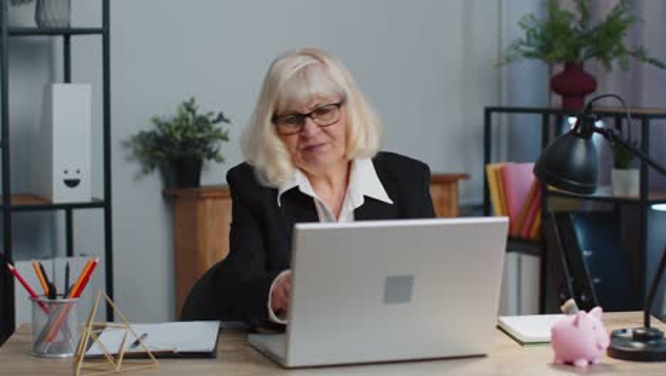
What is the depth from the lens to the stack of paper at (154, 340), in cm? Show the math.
Edges: (88, 347), (217, 344)
Real size across the view: about 23.8 cm
Apparent size = sqrt((217 - 88)^2 + (347 - 344)^2) = 129 px
Focal length: about 1230 px
Depth = focal length * real size / apparent size = 1230 * 23.8 / 129 = 226.9 cm
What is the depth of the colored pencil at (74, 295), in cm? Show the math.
Edges: (96, 257), (45, 342)
Real size across the view: about 17.7 cm
Apparent size = sqrt((96 - 45)^2 + (342 - 257)^2) = 99 px
Depth = focal length * real size / apparent size = 1230 * 17.7 / 99 = 219.9 cm
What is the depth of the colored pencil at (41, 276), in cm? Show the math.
Edges: (33, 260), (48, 296)
Real size across the view: about 7.1 cm
Apparent size = sqrt((48 - 33)^2 + (296 - 260)^2) = 39 px
Depth = focal length * real size / apparent size = 1230 * 7.1 / 39 = 223.9 cm
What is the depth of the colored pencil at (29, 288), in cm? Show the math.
Edges: (7, 263), (48, 312)
Real size across the view: about 11.5 cm
Apparent size = sqrt((48 - 7)^2 + (312 - 263)^2) = 64 px
Depth = focal length * real size / apparent size = 1230 * 11.5 / 64 = 221.0 cm
